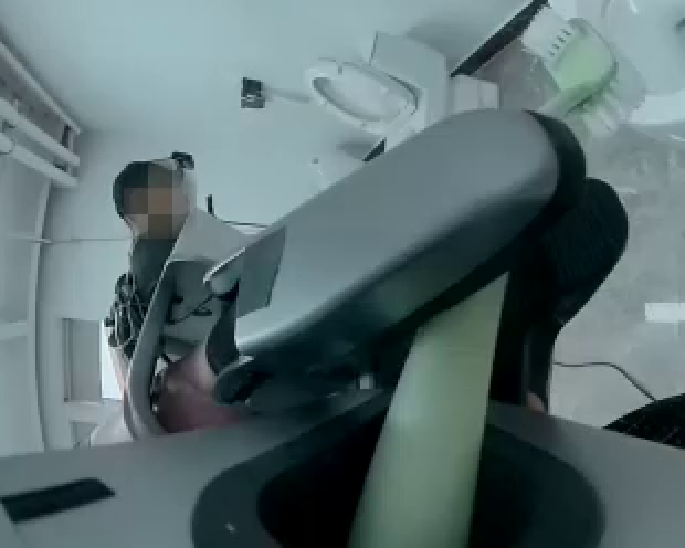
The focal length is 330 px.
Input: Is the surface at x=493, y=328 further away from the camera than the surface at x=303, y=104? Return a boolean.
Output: false
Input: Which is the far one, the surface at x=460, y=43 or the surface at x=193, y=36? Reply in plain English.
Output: The surface at x=193, y=36 is the more distant one.
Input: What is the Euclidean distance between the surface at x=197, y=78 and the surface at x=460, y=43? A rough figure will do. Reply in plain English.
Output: 1.6 m
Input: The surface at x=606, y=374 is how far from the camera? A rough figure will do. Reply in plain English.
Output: The depth is 0.8 m.
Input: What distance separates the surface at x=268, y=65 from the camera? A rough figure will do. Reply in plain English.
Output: The surface at x=268, y=65 sits about 1.7 m away.
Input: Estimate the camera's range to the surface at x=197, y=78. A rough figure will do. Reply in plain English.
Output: Roughly 1.9 m from the viewpoint.
